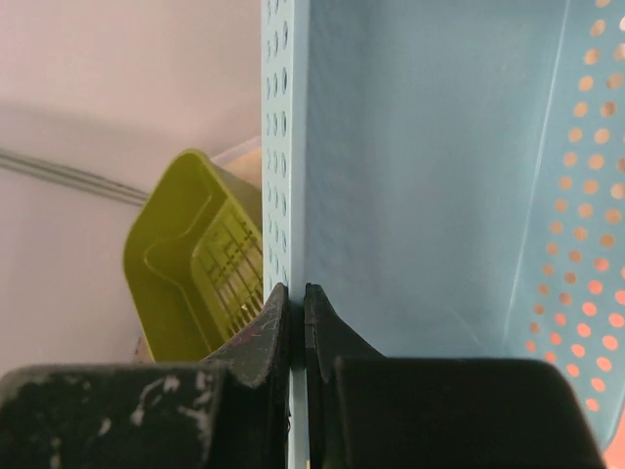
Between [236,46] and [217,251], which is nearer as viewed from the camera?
[236,46]

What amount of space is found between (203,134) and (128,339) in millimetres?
538

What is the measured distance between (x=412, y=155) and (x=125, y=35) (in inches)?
20.95

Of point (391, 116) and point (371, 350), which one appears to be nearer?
point (371, 350)

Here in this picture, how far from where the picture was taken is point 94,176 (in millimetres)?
942

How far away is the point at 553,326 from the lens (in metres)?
0.240

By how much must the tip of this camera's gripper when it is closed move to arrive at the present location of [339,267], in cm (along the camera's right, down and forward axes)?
(1.9, -0.4, 6.4)

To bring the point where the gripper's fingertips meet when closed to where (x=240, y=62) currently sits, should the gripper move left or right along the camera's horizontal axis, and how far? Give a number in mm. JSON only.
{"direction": "left", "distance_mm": 110}

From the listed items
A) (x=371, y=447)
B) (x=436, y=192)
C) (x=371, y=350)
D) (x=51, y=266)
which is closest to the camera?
(x=371, y=447)

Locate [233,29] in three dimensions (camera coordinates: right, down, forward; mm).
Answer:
(-113, -299, 546)

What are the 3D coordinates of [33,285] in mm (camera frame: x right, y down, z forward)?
(-596, 103, 809)

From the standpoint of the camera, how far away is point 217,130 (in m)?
0.782

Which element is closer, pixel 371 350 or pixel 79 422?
pixel 79 422

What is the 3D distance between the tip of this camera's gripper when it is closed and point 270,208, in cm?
3.6

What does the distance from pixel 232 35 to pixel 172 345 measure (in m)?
0.493

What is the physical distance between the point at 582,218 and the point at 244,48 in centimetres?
52.3

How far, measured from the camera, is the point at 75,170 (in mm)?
911

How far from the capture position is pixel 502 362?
0.035m

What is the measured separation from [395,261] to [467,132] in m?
0.083

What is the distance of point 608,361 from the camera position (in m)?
0.220

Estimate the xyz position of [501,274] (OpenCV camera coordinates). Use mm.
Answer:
(122, 23, 246)

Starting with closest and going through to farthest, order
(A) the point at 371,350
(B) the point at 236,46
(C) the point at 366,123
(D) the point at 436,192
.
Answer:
1. (A) the point at 371,350
2. (C) the point at 366,123
3. (D) the point at 436,192
4. (B) the point at 236,46

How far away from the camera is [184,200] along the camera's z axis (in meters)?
0.745

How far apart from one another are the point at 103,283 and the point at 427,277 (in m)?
0.905

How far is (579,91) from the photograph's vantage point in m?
0.216

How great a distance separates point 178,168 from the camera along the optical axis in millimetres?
688

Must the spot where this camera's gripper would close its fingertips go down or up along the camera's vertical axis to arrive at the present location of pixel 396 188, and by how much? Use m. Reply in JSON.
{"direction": "up", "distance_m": 0.047}
